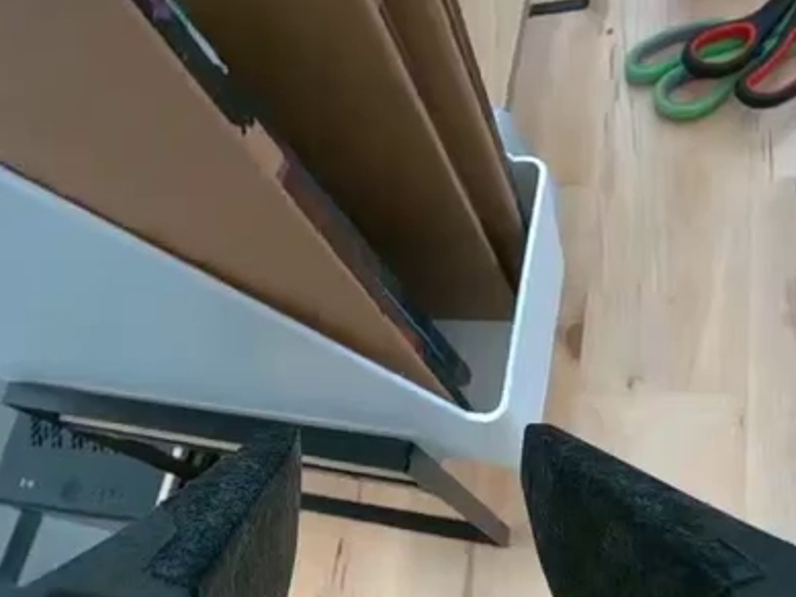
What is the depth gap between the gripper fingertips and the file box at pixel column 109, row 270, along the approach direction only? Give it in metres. 0.051
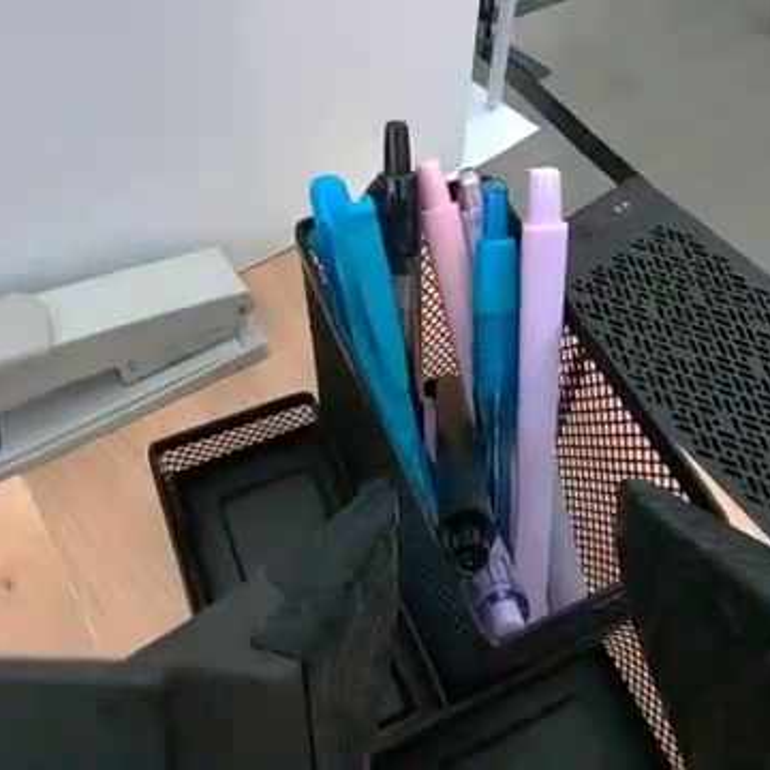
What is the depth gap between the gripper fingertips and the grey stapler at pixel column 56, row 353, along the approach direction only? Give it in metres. 0.104
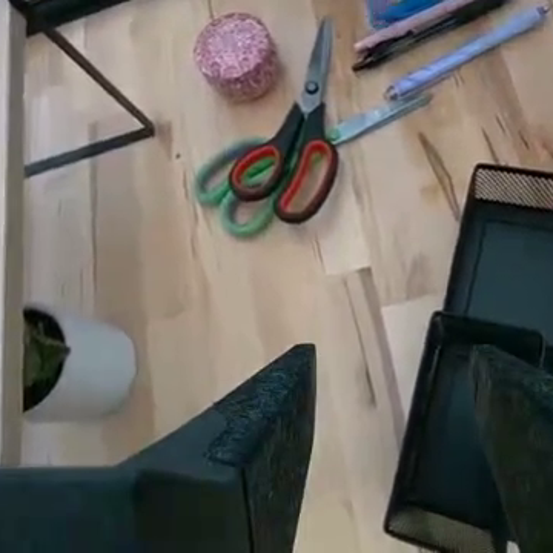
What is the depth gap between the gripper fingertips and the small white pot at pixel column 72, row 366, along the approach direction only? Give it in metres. 0.175
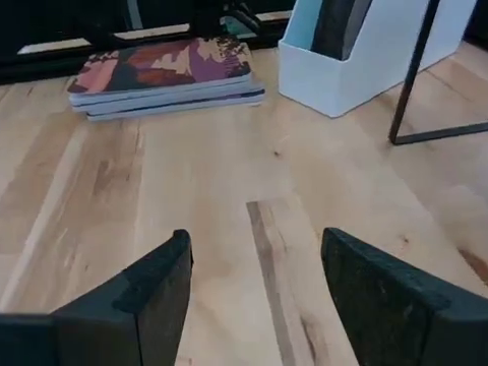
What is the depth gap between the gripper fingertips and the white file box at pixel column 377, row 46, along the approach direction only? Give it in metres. 0.269
